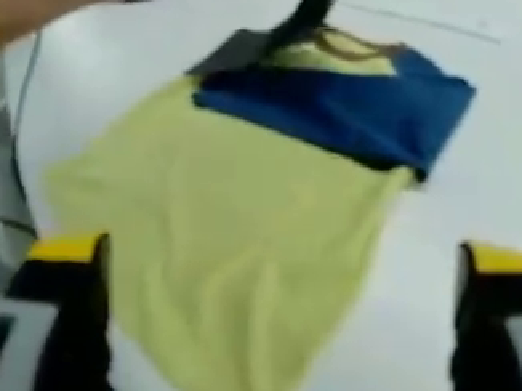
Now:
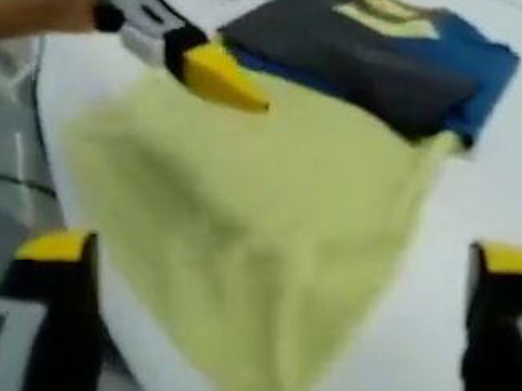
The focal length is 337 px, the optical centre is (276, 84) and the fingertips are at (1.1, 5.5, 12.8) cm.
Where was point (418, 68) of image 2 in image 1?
[376, 105]
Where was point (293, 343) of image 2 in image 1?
[265, 361]
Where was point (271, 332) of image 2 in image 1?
[244, 350]
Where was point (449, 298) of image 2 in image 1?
[409, 319]
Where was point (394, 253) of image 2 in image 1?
[354, 281]
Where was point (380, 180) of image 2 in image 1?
[339, 213]
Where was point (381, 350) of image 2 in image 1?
[347, 367]
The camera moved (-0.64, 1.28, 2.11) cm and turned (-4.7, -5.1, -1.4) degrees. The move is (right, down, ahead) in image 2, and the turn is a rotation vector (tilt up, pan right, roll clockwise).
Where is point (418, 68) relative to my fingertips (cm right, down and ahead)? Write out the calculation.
Same point in image 1: (376, 105)
Lens distortion: too large to triangulate
Estimated depth ≈ 29.9 cm
Right of the camera ≈ 13.5 cm
Down from the camera ≈ -1.6 cm
Offset = (right, down, depth) - fingertips = (13.5, -1.6, 29.9) - (1.1, 5.5, 12.8) = (12.4, -7.1, 17.1) cm
Is that point where the fingertips would close? no
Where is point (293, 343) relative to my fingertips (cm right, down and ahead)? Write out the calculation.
Same point in image 1: (265, 361)
Lens distortion: too large to triangulate
Estimated depth ≈ 15.1 cm
Right of the camera ≈ 1.0 cm
Down from the camera ≈ 14.8 cm
Offset = (right, down, depth) - fingertips = (1.0, 14.8, 15.1) - (1.1, 5.5, 12.8) = (-0.1, 9.3, 2.3) cm
Is that point where the fingertips would close? no
